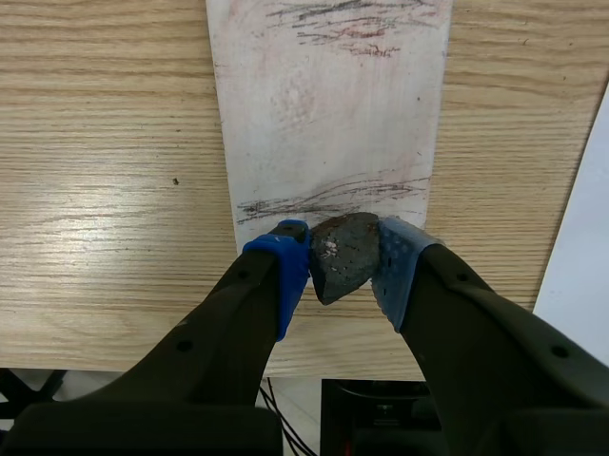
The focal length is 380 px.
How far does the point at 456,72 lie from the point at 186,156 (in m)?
0.089

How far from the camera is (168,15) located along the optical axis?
0.106 meters

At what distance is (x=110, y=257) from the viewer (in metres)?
0.145

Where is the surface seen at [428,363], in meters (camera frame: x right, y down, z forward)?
(0.034, 0.037, 0.106)

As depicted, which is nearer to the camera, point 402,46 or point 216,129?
point 402,46

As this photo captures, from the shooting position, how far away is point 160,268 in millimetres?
146

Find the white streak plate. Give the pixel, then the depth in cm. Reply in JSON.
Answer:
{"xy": [314, 114], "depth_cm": 10.4}

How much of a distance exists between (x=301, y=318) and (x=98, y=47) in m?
0.117

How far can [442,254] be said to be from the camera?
0.338 ft

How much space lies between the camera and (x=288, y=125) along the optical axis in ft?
0.345

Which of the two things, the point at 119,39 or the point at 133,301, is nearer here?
the point at 119,39

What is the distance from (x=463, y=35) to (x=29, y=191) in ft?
0.503

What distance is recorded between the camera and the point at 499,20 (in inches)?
4.06

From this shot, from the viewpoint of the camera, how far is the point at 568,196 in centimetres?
12.5

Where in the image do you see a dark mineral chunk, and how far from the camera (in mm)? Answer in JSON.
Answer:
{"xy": [344, 249], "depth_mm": 126}

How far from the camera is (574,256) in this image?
0.444ft

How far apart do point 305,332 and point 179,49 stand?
0.113 meters

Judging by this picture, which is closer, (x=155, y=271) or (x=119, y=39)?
(x=119, y=39)

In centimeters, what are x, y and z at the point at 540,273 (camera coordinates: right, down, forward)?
(8.7, 1.4, 13.9)
